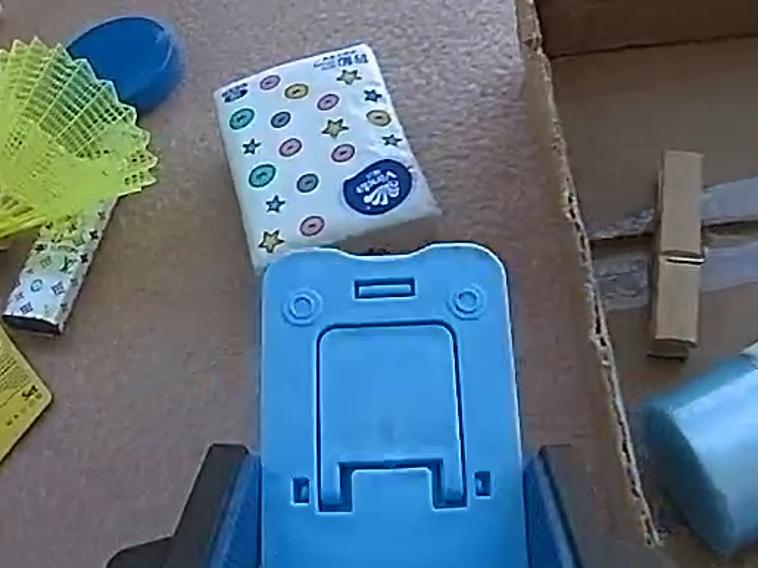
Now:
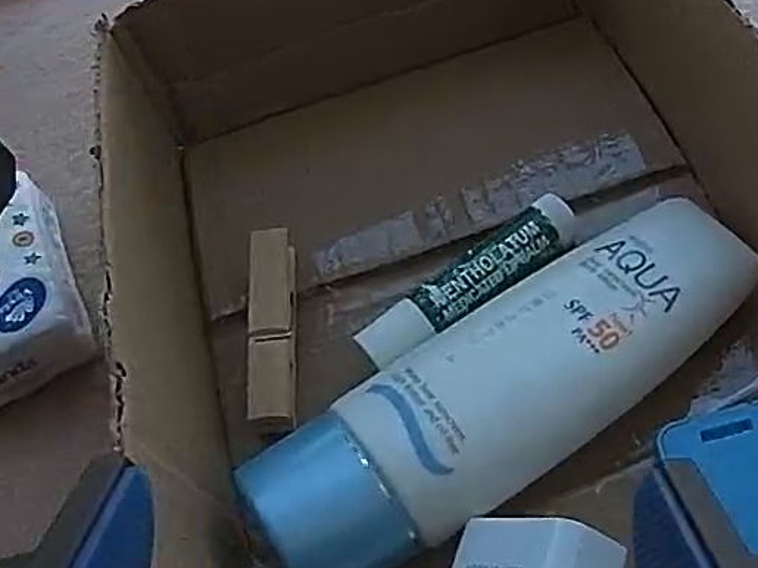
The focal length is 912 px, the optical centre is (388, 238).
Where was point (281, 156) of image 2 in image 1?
[647, 90]
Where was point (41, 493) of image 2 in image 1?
hidden
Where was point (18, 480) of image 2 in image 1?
hidden
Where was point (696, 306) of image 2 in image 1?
out of view
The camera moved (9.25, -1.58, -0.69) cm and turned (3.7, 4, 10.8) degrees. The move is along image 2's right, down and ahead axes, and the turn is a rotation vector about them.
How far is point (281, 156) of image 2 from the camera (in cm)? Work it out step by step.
Match in image 1: (647, 90)
Lens distortion: too large to triangulate
Depth by eye ≈ 30.6 cm
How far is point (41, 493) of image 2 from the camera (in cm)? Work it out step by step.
Match in image 1: hidden, so can't triangulate
Depth by eye ≈ 25.3 cm
